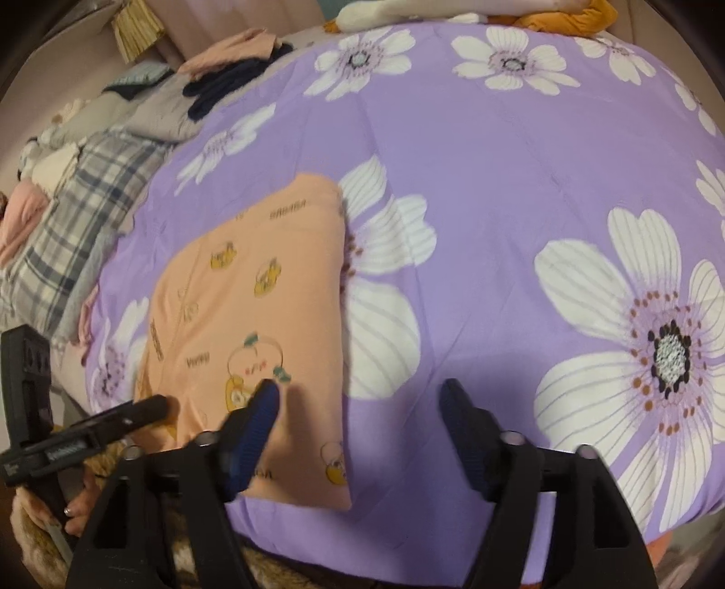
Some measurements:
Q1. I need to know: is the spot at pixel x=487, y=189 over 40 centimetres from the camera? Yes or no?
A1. no

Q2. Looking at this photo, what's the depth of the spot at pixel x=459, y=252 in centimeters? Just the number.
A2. 18

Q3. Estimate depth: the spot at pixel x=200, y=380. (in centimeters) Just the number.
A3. 16

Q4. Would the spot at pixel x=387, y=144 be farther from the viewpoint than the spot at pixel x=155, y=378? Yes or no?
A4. yes

